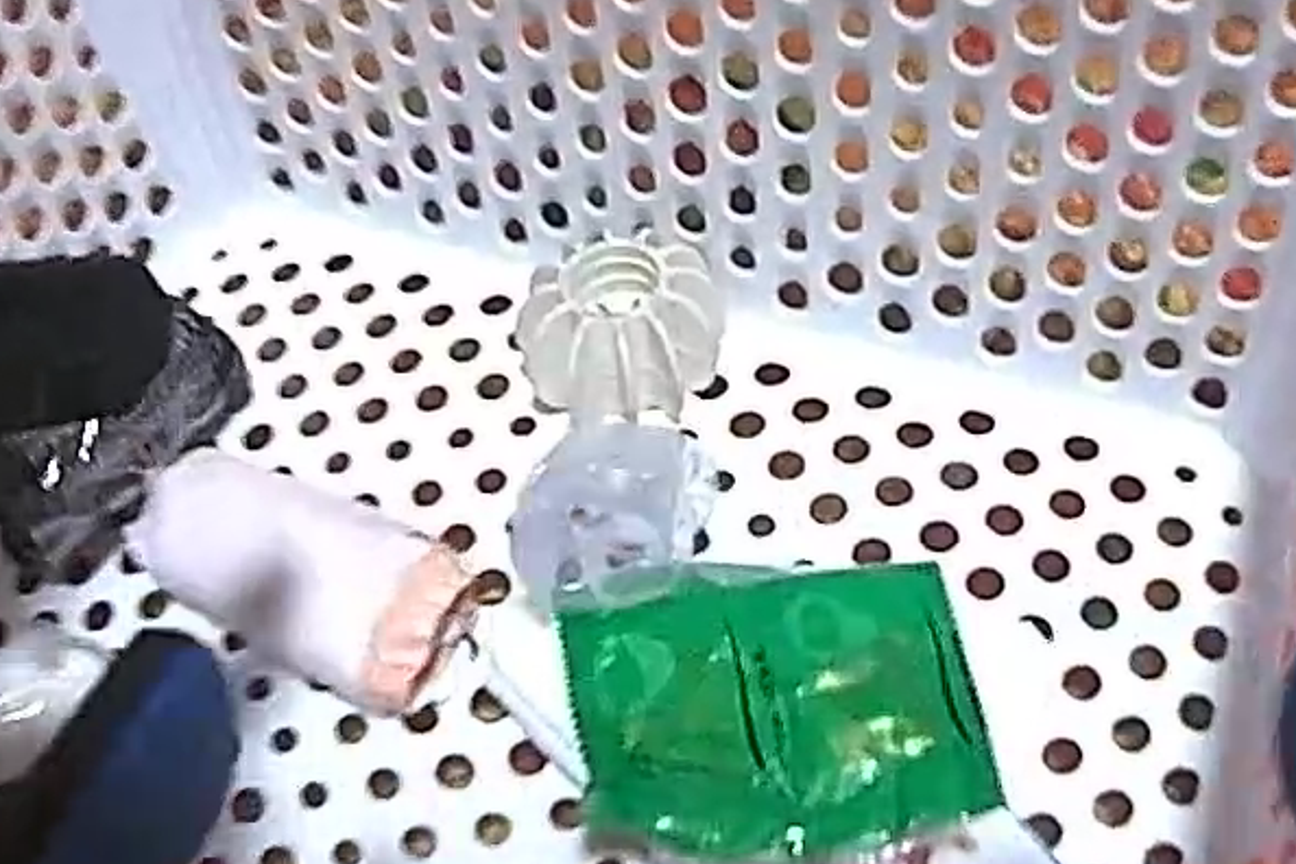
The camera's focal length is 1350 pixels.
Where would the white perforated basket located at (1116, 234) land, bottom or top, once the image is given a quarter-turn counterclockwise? top
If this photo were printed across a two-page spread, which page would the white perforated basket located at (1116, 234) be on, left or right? right
